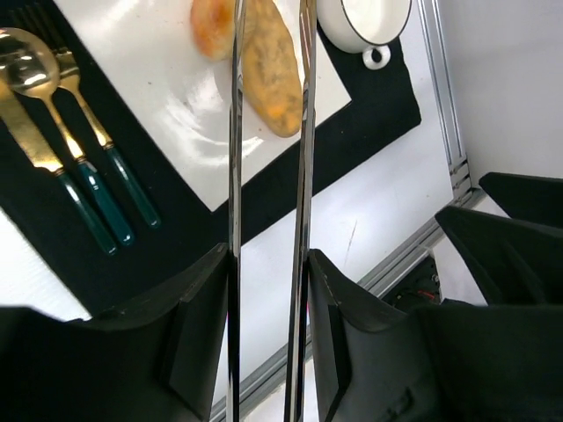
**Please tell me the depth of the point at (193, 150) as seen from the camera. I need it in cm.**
Its depth is about 32.5 centimetres.

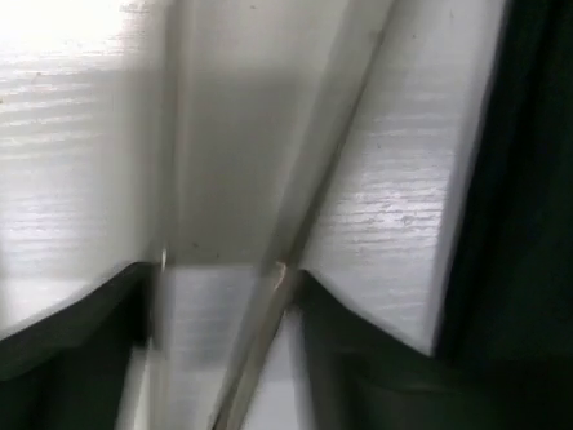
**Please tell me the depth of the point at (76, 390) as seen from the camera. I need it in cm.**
Its depth is about 8.2 centimetres.

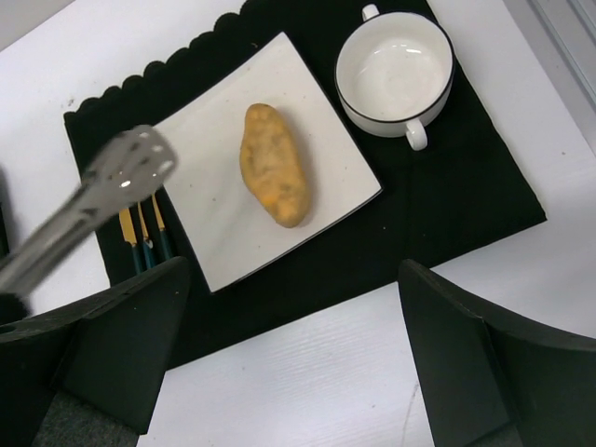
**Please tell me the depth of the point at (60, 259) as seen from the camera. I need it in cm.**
Its depth is about 24.3 centimetres.

